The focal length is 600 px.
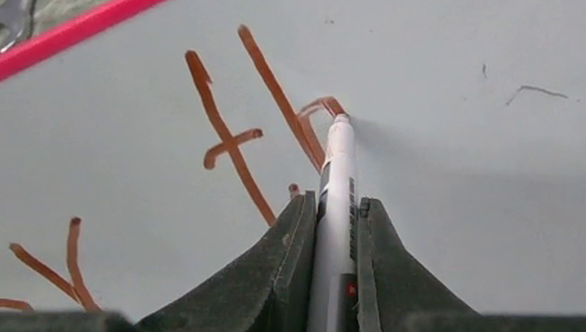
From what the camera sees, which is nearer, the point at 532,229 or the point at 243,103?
the point at 243,103

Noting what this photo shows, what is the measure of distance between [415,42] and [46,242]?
12.7 centimetres

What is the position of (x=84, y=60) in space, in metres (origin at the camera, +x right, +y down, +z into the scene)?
(-0.056, -0.029, 0.170)

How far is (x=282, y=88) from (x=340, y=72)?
18 millimetres

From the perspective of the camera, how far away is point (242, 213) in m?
0.197

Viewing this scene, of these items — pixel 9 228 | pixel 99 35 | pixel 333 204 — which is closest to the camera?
pixel 333 204

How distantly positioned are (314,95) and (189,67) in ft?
0.121

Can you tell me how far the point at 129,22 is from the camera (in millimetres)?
166

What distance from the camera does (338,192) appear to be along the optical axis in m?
0.141

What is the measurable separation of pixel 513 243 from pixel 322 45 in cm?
10.6

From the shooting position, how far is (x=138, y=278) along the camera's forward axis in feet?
0.664

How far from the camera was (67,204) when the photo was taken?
187mm

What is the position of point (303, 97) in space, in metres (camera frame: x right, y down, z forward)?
(0.003, -0.020, 0.181)

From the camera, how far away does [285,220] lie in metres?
0.130

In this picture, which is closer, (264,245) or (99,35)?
(264,245)

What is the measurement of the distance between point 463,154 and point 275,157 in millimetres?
63

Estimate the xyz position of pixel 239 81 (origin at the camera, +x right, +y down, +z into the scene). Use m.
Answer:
(-0.015, -0.025, 0.176)

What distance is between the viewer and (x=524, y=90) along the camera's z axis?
0.623 ft

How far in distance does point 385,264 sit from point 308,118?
0.090 m

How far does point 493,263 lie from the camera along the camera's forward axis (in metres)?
0.220

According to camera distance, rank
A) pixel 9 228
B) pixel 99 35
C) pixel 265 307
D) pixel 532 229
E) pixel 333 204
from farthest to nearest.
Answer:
pixel 532 229 > pixel 9 228 > pixel 99 35 > pixel 333 204 > pixel 265 307

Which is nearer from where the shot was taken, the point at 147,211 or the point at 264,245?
the point at 264,245

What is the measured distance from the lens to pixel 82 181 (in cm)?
18.4
